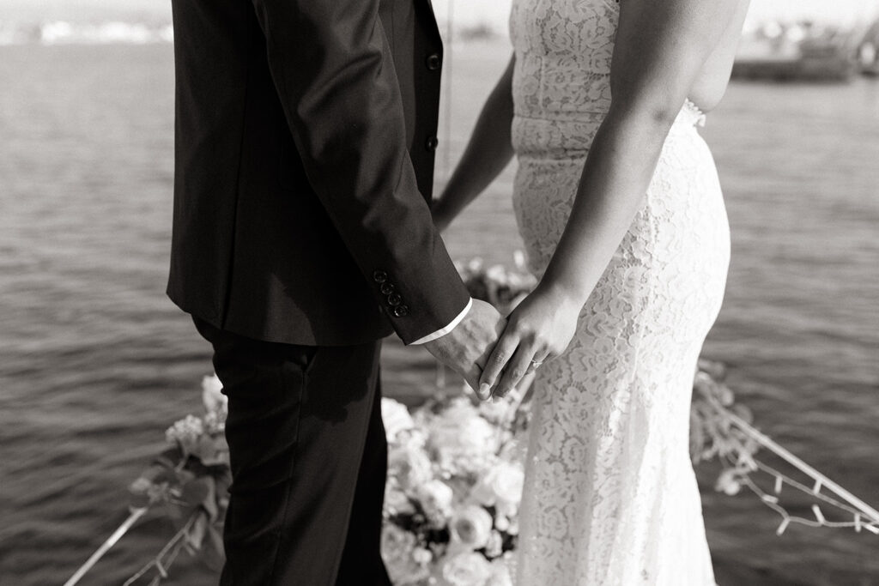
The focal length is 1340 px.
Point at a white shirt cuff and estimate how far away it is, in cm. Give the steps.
Pixel: (445, 329)
Edges: (410, 345), (472, 305)
Size in pixels = √((472 − 410)² + (345 − 305)²) = 74 px
Physical size ≈ 10.0 cm
Distance = focal length × physical size ÷ size in pixels = 1340 × 10.0 ÷ 74 = 181.1 cm
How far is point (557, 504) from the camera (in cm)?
216.9
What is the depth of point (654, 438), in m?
2.095
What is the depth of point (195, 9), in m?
1.787
